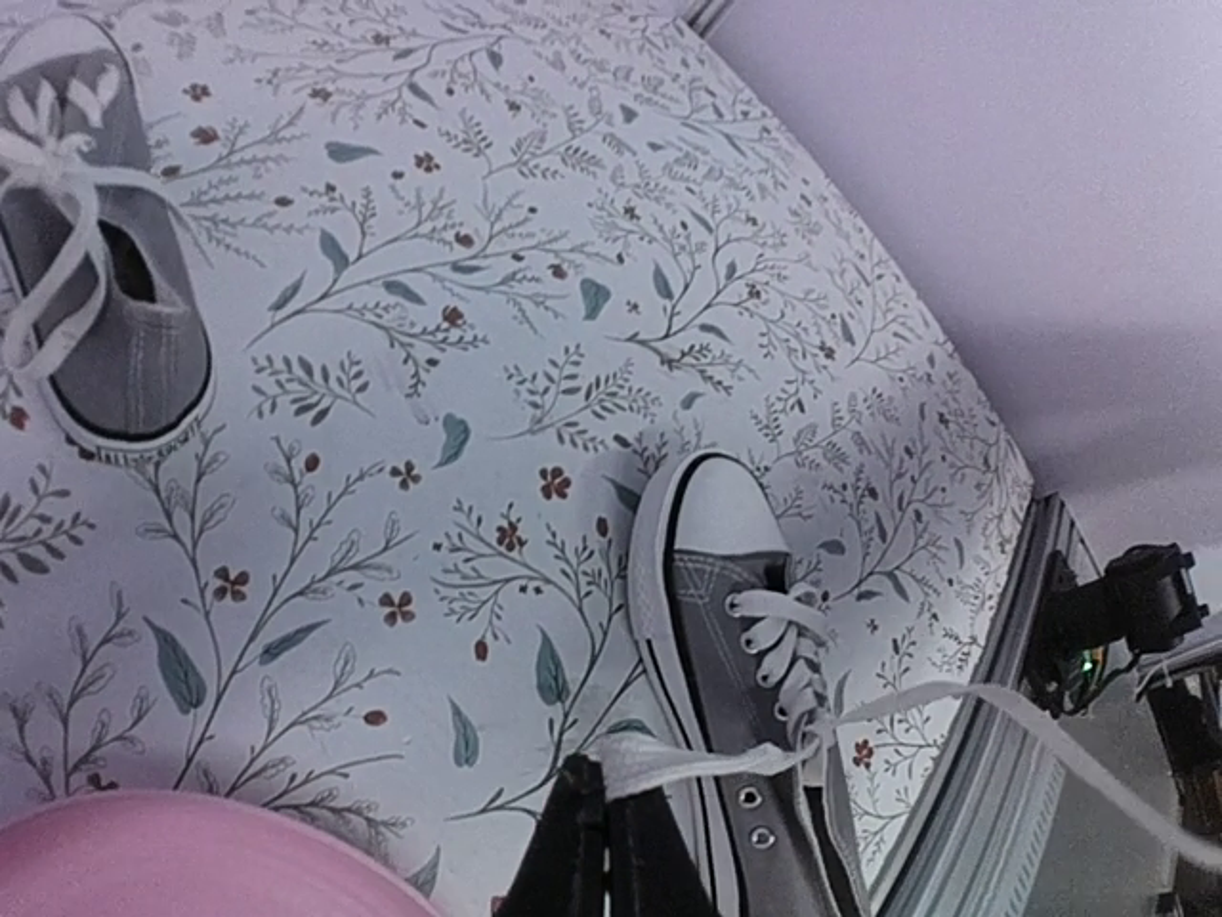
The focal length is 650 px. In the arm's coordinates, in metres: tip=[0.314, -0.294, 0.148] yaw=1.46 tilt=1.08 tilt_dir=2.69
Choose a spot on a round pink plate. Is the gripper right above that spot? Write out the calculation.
Round pink plate: pixel (104, 854)
Going straight down, the gripper lands at: (392, 780)
Gap right in the picture ≈ -0.095 m
Gap up in the picture ≈ -0.041 m
Picture right, in the arm's axes = (cos(yaw), sin(yaw)) = (cos(1.46), sin(1.46)) = (0.111, 0.994)
Picture up, in the arm's axes = (-sin(yaw), cos(yaw)) = (-0.994, 0.111)
Move = gap right × picture right + gap up × picture up = -0.095 × (0.111, 0.994) + (-0.041) × (-0.994, 0.111) = (0.030, -0.099) m
Goal = tip + move = (0.314, -0.294) + (0.030, -0.099) = (0.344, -0.393) m
Distance to move = √(0.030² + (-0.099)²) = 0.103 m
Lined up (within 0.02 m)? 0.103 ≥ 0.02, so no
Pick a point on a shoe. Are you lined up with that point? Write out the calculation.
Shoe: pixel (104, 325)
Going straight down, the gripper lands at: (392, 780)
Gap right in the picture ≈ -0.131 m
Gap up in the picture ≈ 0.115 m
Picture right, in the arm's axes = (cos(yaw), sin(yaw)) = (cos(1.46), sin(1.46)) = (0.111, 0.994)
Picture up, in the arm's axes = (-sin(yaw), cos(yaw)) = (-0.994, 0.111)
Move = gap right × picture right + gap up × picture up = -0.131 × (0.111, 0.994) + 0.115 × (-0.994, 0.111) = (-0.129, -0.117) m
Goal = tip + move = (0.314, -0.294) + (-0.129, -0.117) = (0.185, -0.411) m
Distance to move = √((-0.129)² + (-0.117)²) = 0.174 m
Lined up (within 0.02 m)? 0.174 ≥ 0.02, so no
